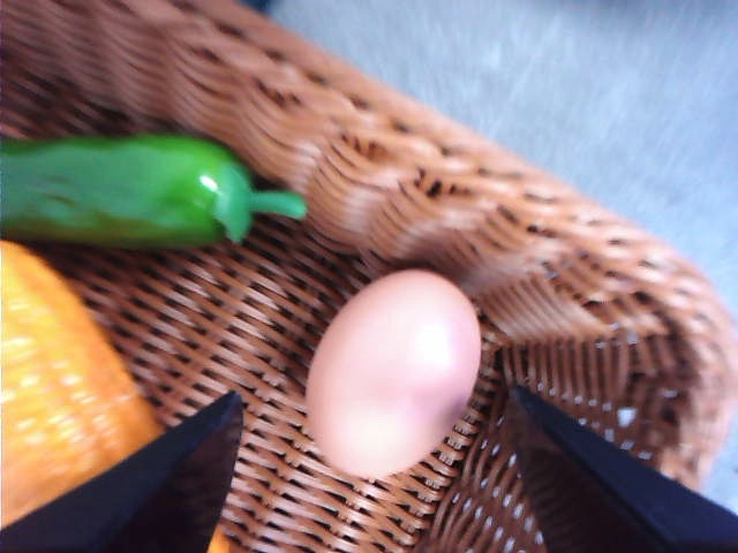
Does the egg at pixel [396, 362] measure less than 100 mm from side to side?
Yes.

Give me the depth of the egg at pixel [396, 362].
Around 133 mm.

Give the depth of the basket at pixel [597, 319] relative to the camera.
Around 138 mm.

